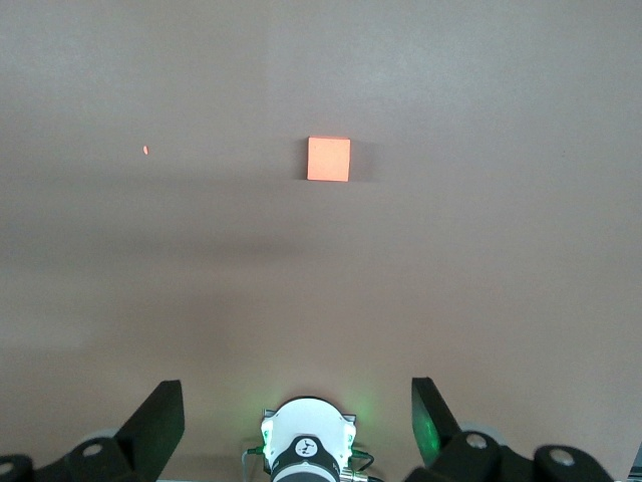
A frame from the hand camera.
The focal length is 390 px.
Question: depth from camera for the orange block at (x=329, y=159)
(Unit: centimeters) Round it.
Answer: 57 centimetres.

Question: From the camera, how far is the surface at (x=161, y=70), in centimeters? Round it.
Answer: 59 centimetres.

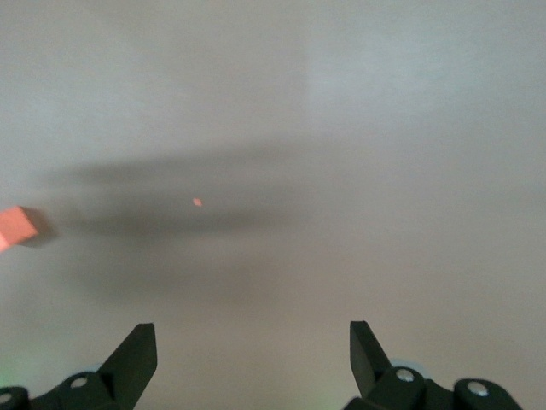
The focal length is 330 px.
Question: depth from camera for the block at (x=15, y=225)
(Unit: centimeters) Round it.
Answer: 61 centimetres.

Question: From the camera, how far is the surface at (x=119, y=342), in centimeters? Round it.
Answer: 68 centimetres.

